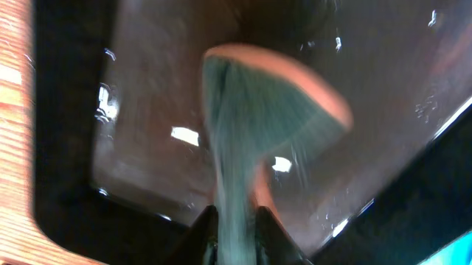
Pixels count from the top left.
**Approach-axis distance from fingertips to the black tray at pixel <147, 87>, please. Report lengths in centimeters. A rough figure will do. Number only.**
5

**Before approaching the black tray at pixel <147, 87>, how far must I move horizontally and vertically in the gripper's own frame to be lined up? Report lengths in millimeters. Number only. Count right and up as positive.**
[-46, 38]

